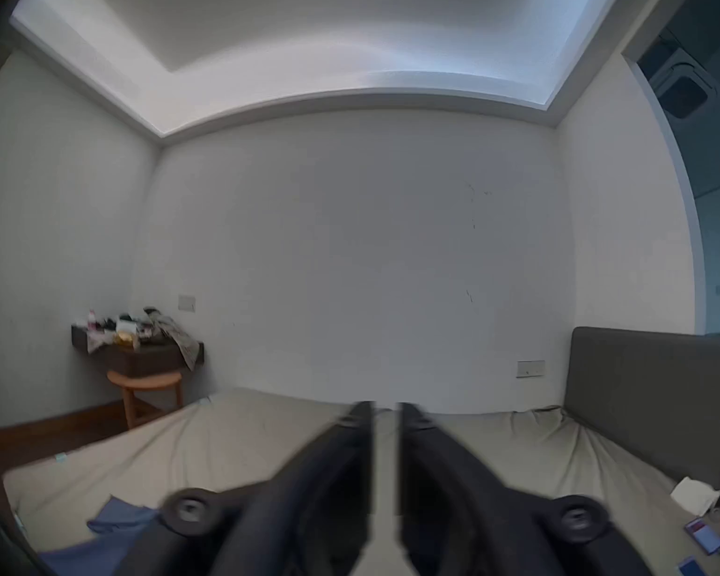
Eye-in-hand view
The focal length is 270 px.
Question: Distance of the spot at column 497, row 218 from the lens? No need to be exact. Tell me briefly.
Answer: That's 1.3m.

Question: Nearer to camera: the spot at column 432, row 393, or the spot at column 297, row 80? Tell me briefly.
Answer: The spot at column 432, row 393.

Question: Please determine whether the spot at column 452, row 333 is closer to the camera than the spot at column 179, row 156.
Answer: Yes.

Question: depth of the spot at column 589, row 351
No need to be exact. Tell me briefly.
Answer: It's roughly 1.0m from the lens.

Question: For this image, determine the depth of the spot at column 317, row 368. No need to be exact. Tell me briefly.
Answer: I'd say 1.4m.

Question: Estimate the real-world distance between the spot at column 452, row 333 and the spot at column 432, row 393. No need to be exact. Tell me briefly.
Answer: Close to 0.3m.

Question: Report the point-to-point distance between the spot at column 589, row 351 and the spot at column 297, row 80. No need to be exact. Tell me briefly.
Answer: Best guess: 2.5m.

